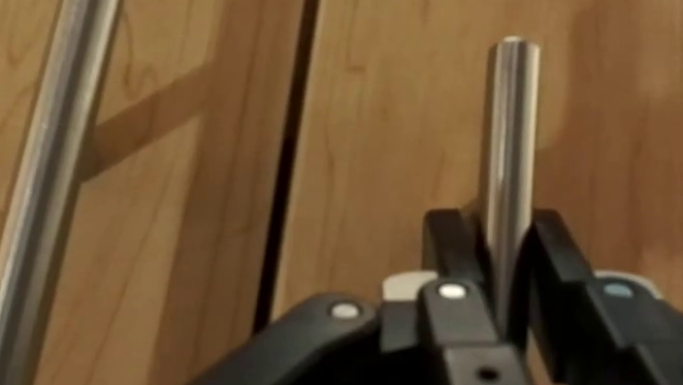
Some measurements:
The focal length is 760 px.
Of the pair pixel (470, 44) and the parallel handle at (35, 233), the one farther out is pixel (470, 44).
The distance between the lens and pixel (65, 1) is 0.157 m.
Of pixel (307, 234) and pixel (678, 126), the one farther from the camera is pixel (678, 126).
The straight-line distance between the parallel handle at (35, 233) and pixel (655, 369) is 0.110 m.
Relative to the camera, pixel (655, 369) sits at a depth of 0.099 m.
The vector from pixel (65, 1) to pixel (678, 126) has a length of 0.165 m.
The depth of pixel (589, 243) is 0.199 m.
